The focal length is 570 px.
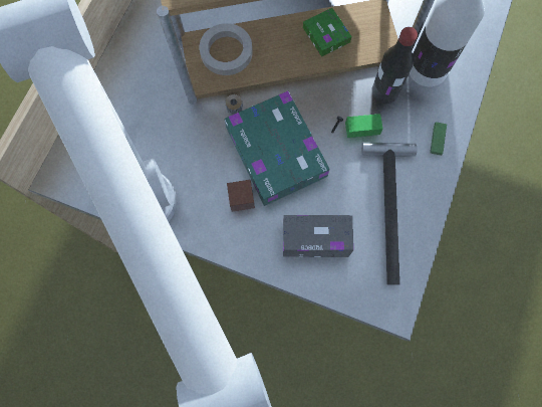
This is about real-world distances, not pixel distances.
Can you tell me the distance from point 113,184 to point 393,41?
775 millimetres

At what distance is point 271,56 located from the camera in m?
1.22

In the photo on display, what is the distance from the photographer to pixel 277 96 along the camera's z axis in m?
1.15

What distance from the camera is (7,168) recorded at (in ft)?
3.50

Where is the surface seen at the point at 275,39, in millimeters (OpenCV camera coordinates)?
(10, -360, 1228)

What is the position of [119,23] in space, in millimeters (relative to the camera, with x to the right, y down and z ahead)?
(-341, -406, 1261)

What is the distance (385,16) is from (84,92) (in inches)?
30.69

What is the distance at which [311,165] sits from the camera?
111.6cm

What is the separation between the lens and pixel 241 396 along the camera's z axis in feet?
2.32

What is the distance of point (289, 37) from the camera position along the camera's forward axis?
1.23 m

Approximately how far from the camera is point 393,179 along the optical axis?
3.733 ft

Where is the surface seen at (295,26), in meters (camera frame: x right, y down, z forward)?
(0.055, -0.392, 1.235)

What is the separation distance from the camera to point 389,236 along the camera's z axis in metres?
1.11

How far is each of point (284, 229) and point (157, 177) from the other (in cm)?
25.2

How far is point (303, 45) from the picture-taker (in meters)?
1.22
